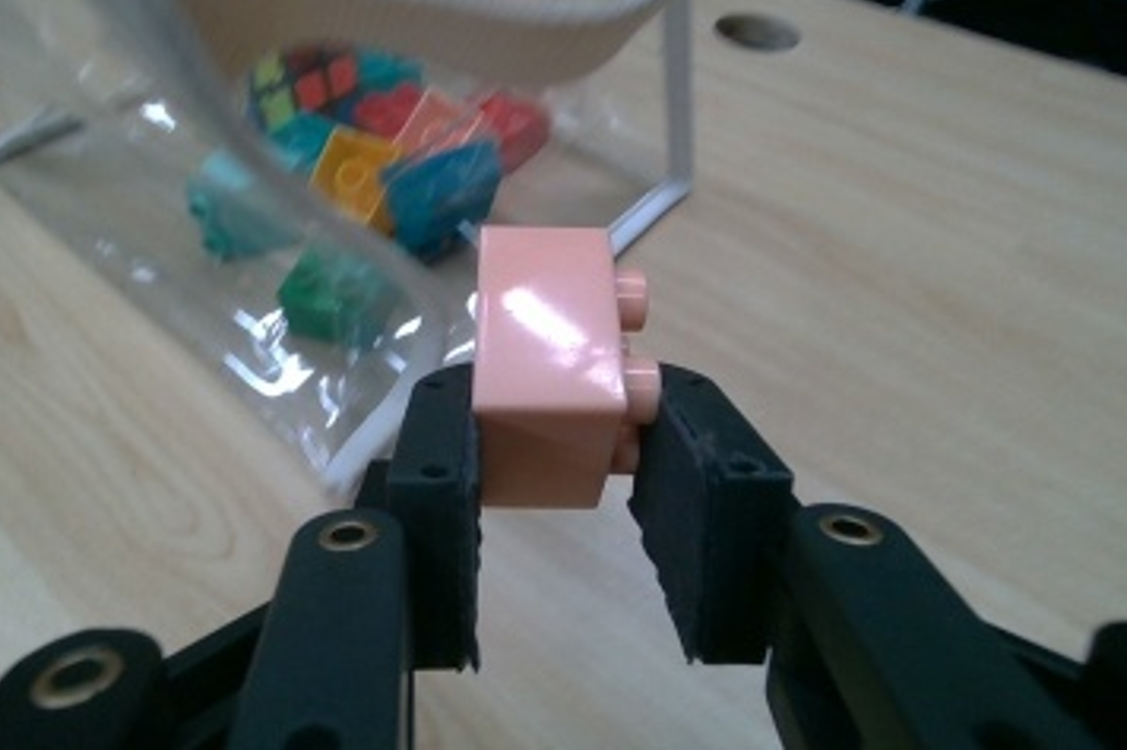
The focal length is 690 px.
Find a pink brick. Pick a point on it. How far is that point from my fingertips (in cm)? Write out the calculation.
Where the fingertips would meet: at (557, 410), depth ≈ 11.2 cm
Pink brick: at (552, 368), depth ≈ 8.7 cm
Forward = object depth - fingertip depth = 8.7 - 11.2 = -2.5 cm
Right of the fingertips ≈ -0.3 cm
Down from the fingertips ≈ -0.7 cm
Total distance = √(forward² + right² + down²) = √((-2.5)² + (-0.3)² + (-0.7)²) = 2.6 cm
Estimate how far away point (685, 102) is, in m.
0.271
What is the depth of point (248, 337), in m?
0.240
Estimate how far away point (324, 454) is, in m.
0.212
